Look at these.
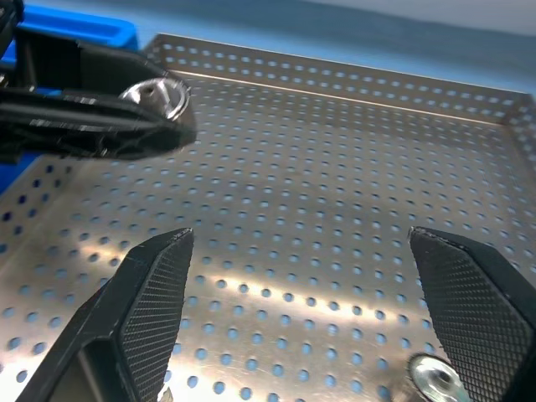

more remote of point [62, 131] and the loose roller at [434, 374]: The loose roller at [434, 374].
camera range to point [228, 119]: 37.6 centimetres.
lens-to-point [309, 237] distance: 28.1 centimetres.
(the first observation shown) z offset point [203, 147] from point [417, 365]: 12.3 centimetres.
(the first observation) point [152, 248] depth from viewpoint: 8.2 centimetres.
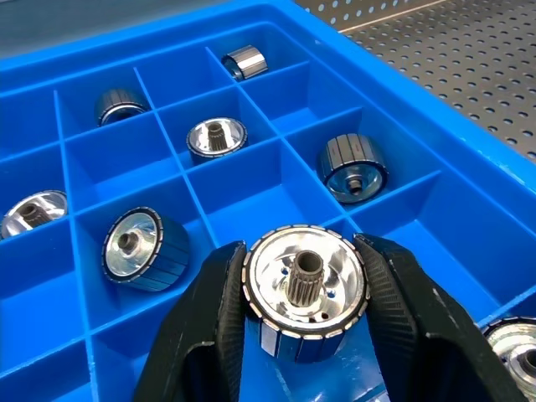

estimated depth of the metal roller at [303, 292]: 8.9 centimetres.
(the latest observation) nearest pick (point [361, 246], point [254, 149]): Point [361, 246].
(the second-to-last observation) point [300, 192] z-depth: 31.5 centimetres.
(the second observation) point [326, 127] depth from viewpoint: 18.1 centimetres.
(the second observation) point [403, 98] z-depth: 15.4 centimetres.
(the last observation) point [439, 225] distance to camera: 16.0 centimetres.
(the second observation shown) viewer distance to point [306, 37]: 20.5 centimetres.
